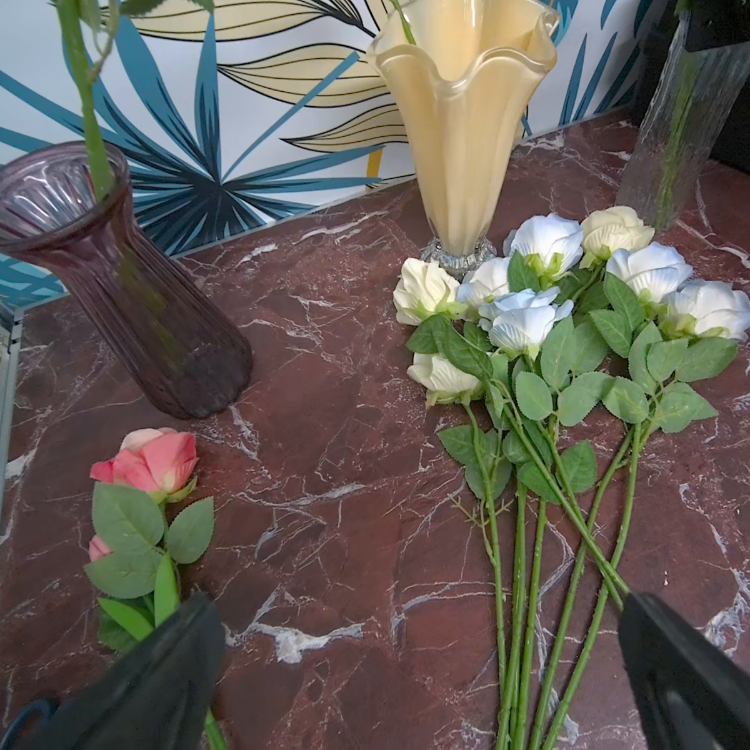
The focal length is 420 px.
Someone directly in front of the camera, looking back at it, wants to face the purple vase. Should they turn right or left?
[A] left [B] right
[B]
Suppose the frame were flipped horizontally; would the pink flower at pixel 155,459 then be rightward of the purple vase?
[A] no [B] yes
[A]
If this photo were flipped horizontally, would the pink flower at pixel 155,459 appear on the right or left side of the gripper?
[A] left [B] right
[B]
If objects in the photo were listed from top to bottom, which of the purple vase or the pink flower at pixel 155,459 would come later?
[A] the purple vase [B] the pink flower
[B]
